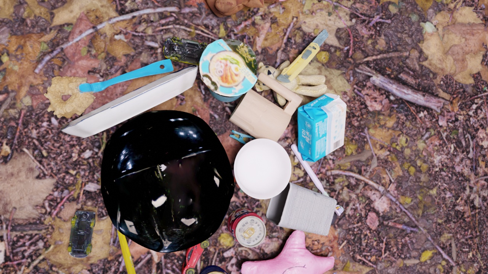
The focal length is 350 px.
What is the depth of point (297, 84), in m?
0.714
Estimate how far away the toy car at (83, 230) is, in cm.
67.5
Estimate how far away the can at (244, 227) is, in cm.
70.5
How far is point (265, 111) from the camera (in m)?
0.678
